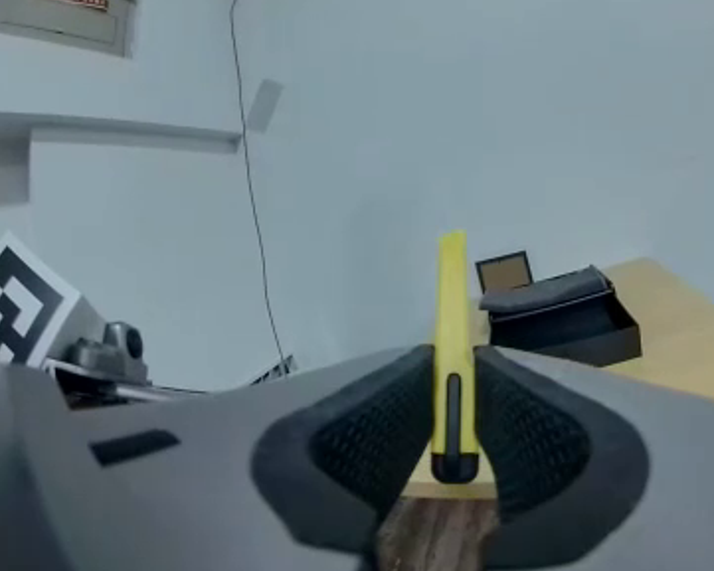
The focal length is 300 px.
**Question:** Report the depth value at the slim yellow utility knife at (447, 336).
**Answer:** About 118 millimetres.

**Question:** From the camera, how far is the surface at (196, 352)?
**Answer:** About 913 millimetres.

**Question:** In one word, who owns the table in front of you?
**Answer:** Unknown

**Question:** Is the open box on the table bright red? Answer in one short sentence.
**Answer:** No, the open box is black.

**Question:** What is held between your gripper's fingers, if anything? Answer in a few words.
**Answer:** A yellow utility knife.

